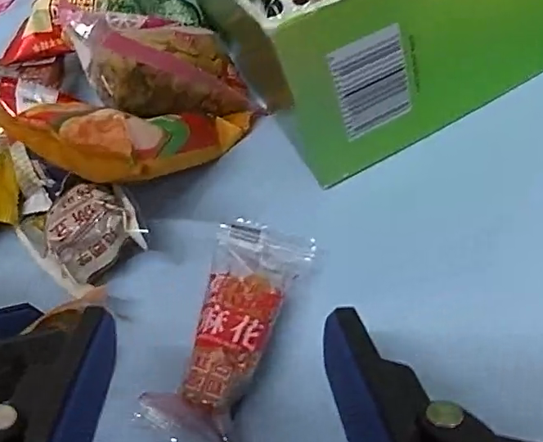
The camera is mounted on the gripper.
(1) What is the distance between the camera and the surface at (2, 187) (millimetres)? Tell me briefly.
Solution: Roughly 211 mm from the viewpoint.
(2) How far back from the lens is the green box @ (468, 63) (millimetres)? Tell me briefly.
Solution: Looks like 164 mm.
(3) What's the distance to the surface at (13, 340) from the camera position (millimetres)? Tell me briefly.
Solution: The depth is 131 mm.
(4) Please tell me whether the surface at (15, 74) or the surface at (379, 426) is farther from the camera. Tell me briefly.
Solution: The surface at (15, 74) lies farther out.
